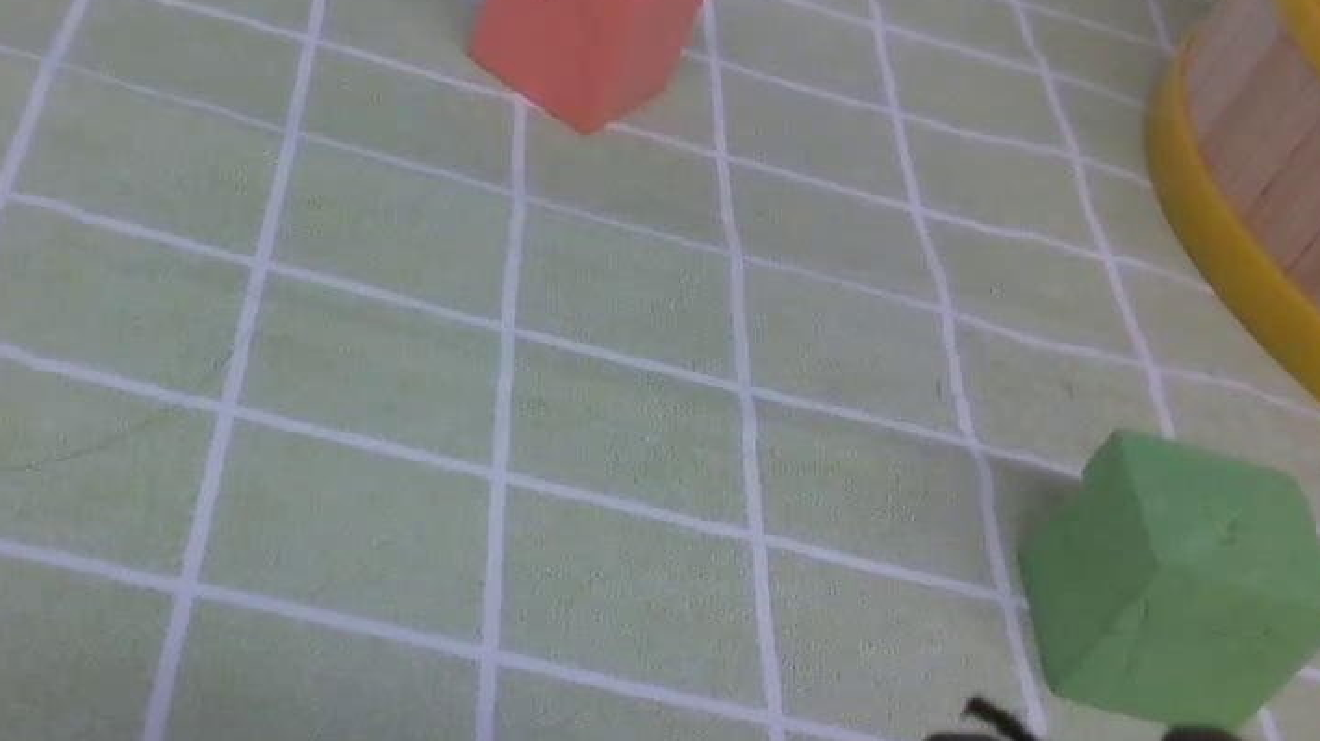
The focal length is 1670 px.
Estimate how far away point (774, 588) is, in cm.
29.0
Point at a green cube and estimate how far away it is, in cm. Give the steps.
Pixel: (1178, 575)
Endpoints: (1144, 720), (1218, 452)
Apparent size = √((1218 − 1144)² + (720 − 452)²) = 278 px
Physical size ≈ 4.8 cm
Distance from the camera = focal length × physical size ÷ apparent size = 1670 × 4.8 ÷ 278 = 28.8 cm
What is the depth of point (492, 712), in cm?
25.5
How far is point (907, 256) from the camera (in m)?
0.375
